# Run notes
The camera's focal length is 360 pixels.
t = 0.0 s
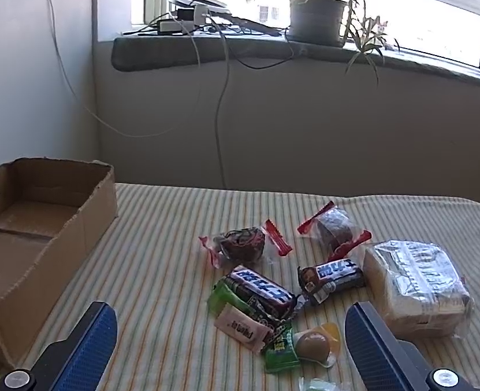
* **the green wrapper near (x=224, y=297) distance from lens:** 29.0 cm
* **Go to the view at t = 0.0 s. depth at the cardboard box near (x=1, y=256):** 32.1 cm
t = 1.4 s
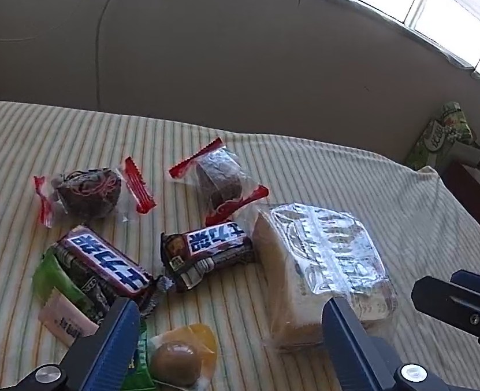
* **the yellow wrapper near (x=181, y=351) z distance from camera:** 17.1 cm
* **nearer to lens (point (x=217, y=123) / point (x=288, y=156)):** Point (x=288, y=156)
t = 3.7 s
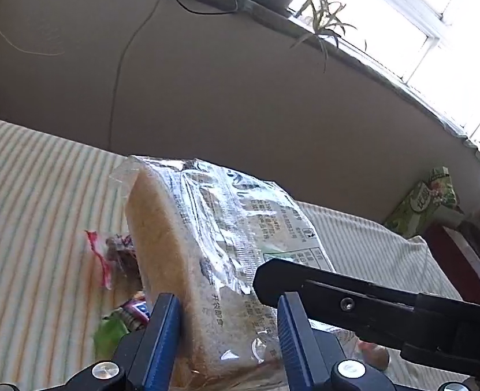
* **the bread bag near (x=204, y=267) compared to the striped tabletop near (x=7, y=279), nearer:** The bread bag
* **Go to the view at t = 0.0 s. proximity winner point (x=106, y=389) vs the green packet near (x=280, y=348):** Point (x=106, y=389)
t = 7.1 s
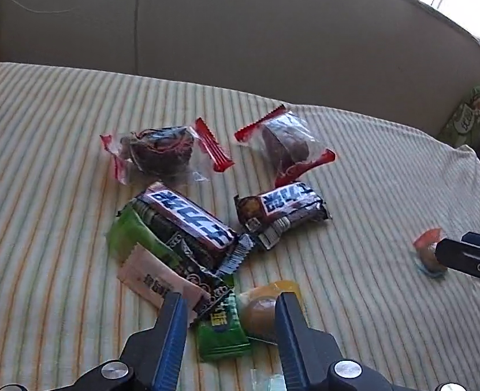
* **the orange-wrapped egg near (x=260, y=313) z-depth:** 17.3 cm
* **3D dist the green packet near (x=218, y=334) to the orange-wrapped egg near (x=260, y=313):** 2.4 cm
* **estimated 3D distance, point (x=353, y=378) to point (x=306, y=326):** 2.5 cm
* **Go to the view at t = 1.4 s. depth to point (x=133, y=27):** 59.7 cm
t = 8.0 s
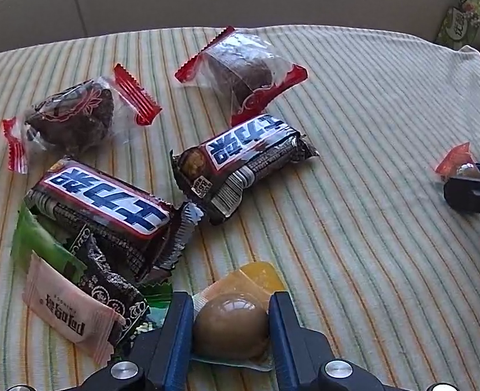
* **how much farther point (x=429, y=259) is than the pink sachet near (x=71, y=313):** 4.9 cm
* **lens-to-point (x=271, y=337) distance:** 10.5 cm
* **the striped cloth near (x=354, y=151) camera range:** 20.8 cm
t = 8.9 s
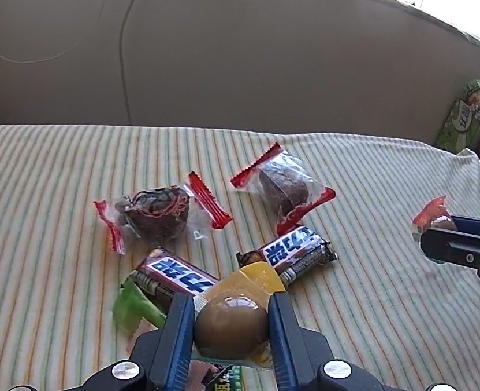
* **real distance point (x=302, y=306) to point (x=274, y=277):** 10.1 cm
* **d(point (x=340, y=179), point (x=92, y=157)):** 23.8 cm
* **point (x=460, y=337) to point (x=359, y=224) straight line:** 13.0 cm
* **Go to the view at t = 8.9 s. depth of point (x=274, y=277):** 13.2 cm
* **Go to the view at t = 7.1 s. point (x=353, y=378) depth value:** 7.1 cm
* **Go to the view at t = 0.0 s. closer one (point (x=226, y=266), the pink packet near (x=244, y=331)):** The pink packet near (x=244, y=331)
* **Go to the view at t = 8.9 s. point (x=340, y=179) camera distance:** 34.7 cm
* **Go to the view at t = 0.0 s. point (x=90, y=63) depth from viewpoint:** 71.3 cm
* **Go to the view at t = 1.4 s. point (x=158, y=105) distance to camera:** 70.9 cm
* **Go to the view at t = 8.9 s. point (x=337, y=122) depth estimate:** 82.4 cm
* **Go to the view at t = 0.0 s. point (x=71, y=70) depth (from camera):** 63.2 cm
